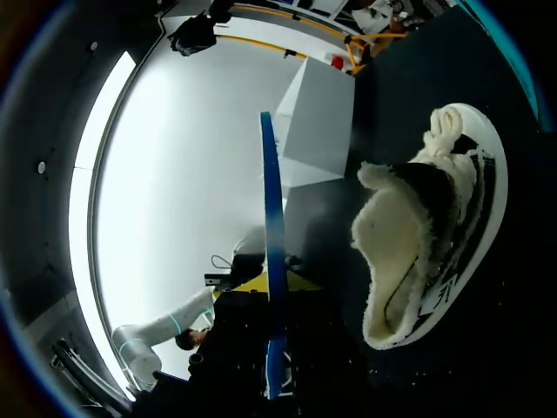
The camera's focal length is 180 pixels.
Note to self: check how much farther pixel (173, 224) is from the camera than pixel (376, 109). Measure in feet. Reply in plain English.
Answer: 4 ft farther.
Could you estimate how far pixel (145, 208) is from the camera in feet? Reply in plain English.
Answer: 4 ft from the camera.
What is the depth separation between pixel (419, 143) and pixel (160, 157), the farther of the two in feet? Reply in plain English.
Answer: 4 ft more distance.
